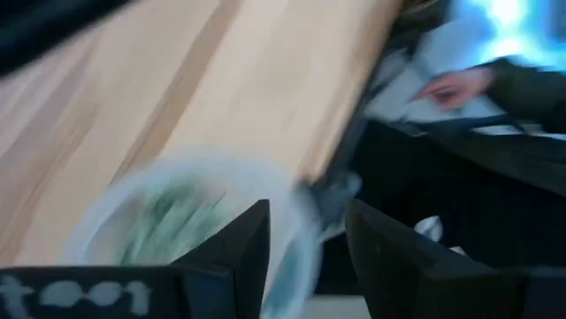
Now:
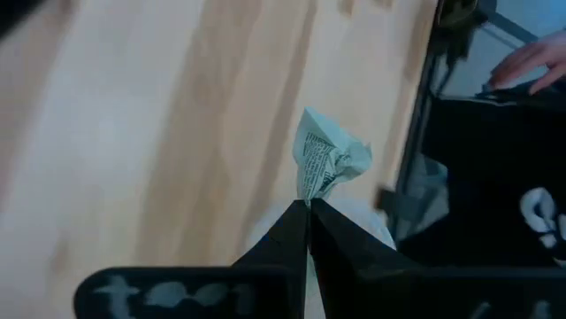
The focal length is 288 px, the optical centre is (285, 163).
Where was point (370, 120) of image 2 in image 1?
[305, 95]
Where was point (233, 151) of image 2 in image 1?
[108, 79]
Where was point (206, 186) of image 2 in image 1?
[48, 121]
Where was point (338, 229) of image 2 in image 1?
on the gripper
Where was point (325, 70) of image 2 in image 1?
[265, 16]
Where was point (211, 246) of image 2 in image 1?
[37, 217]
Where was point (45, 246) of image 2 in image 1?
out of view
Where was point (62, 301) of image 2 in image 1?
out of view
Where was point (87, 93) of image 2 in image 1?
out of view
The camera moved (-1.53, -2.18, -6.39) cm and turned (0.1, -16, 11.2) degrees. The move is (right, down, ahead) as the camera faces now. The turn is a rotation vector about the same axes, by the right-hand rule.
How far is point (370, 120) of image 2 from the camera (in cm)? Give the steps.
Same point in image 1: (305, 95)
Lens distortion: small
Corrected for the turn = (305, 95) rotated by (-0.1, 16, -11.2) degrees = (374, 81)
Disparity in y = 81 - 120 = -39 px
Pixels from centre = 81 - 163 = -82 px
Depth = (focal length × move down - pixels from centre × move ahead) / disparity = (288 × (-2.18) - (-82) × (-6.39)) / (-39) = (-627.84 - 523.98) / (-39) = -1151.82 / (-39) = 29.5 cm
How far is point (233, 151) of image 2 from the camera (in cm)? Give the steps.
Same point in image 1: (108, 79)
Lens distortion: small
Corrected for the turn = (108, 79) rotated by (-0.1, 16, -11.2) degrees = (194, 114)
Disparity in x = 194 - 233 = -39 px
Pixels from centre = 194 - 285 = -91 px
Depth = (focal length × move right - pixels from centre × move ahead) / disparity = (288 × (-1.53) - (-91) × (-6.39)) / (-39) = (-440.64 - 581.49) / (-39) = -1022.13 / (-39) = 26.2 cm
